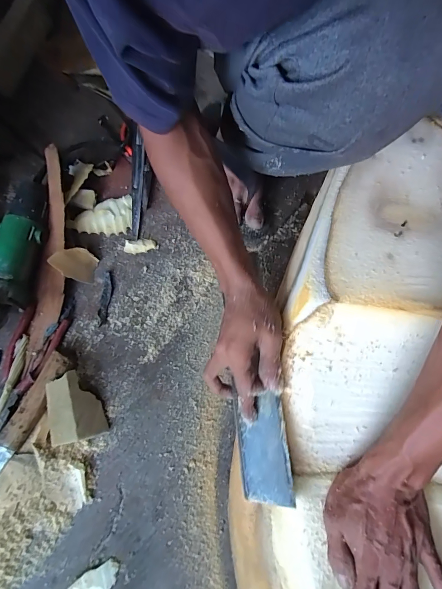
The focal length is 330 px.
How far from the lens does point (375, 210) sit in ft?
1.306

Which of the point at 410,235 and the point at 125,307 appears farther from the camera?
the point at 125,307

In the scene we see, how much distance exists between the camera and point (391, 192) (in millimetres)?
403

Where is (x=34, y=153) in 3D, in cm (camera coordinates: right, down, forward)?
(-34.5, -26.1, 60.0)

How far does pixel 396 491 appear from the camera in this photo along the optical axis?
31.7 centimetres

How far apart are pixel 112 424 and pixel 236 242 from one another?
1.061 feet

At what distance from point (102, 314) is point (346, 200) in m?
0.393

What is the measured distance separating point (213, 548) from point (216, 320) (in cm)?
31.7

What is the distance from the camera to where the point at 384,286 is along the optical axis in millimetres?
373

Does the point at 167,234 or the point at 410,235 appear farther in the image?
the point at 167,234

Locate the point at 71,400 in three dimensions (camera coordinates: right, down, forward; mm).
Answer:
(-209, 148, 456)

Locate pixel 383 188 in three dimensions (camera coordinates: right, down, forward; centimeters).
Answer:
(20.2, -13.1, 40.3)

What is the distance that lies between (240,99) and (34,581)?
65.3 cm

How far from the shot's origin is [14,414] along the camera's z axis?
0.462m

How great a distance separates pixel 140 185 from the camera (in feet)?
1.883

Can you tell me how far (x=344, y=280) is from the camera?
376mm

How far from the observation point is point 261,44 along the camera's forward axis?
0.897ft

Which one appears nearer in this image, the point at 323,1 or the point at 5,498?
the point at 323,1

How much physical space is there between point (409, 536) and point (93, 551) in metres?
0.396

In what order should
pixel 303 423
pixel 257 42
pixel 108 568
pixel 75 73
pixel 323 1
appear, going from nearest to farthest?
pixel 323 1 → pixel 257 42 → pixel 303 423 → pixel 108 568 → pixel 75 73

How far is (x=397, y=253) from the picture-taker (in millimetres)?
384

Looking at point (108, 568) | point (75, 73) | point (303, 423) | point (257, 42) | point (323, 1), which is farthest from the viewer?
point (75, 73)

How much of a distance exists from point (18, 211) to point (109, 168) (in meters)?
0.169
